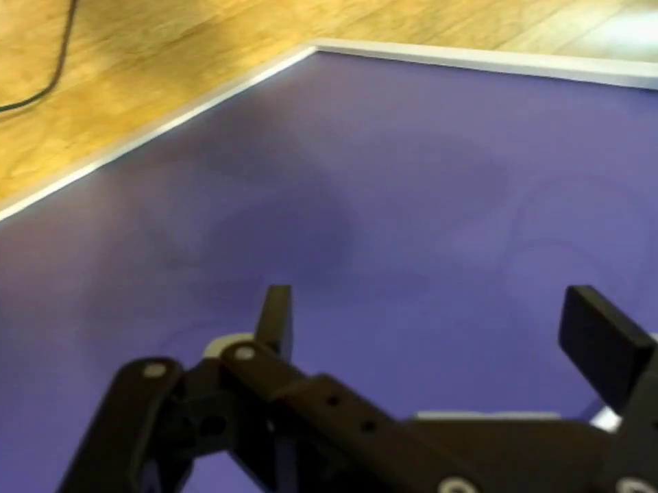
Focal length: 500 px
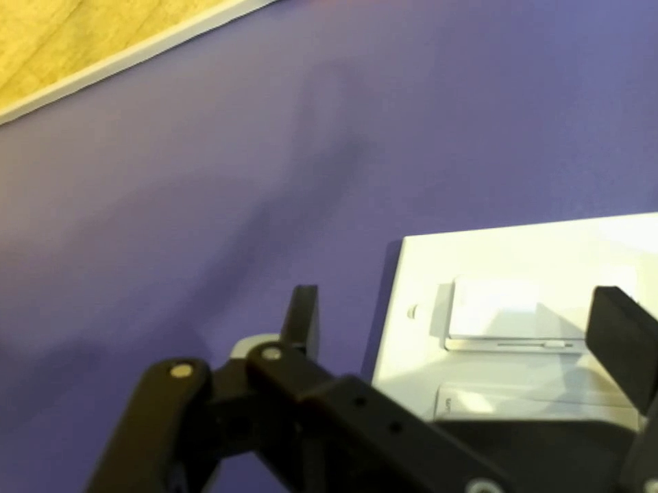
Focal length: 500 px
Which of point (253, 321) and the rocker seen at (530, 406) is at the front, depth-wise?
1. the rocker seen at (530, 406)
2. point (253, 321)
1
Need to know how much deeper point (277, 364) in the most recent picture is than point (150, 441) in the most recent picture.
23 millimetres.
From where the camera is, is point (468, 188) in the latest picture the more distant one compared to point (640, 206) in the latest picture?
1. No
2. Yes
2
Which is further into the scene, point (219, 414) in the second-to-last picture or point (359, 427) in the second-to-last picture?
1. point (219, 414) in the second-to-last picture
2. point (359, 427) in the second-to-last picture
1
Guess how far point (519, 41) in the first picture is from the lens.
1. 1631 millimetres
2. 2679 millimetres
1
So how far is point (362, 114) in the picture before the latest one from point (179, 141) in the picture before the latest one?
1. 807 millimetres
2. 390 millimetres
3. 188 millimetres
2
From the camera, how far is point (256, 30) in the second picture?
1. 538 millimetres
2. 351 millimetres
1
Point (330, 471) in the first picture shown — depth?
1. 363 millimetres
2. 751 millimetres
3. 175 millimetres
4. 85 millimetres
4
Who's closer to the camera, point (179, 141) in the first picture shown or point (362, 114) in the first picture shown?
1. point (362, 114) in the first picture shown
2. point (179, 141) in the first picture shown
1
